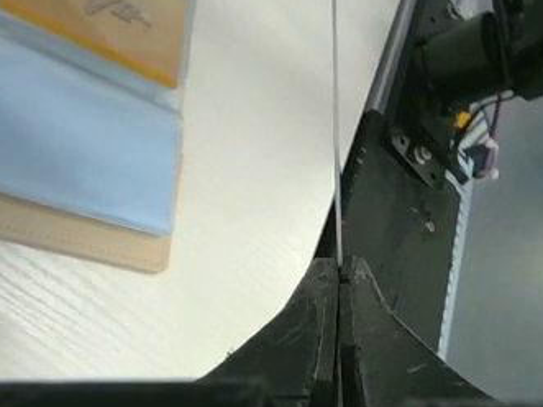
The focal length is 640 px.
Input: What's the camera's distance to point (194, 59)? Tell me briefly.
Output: Point (194, 59) is at a depth of 33.6 cm.
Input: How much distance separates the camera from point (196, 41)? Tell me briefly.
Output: Looking through the camera, point (196, 41) is about 33.9 cm away.
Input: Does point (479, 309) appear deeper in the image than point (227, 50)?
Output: yes
